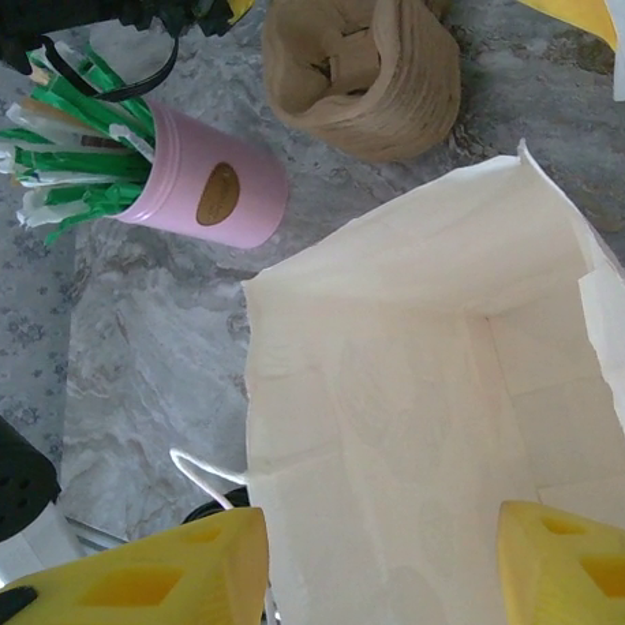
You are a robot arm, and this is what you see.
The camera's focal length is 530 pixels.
approach-axis distance from the fingertips to the bag at (389, 396)	17 cm
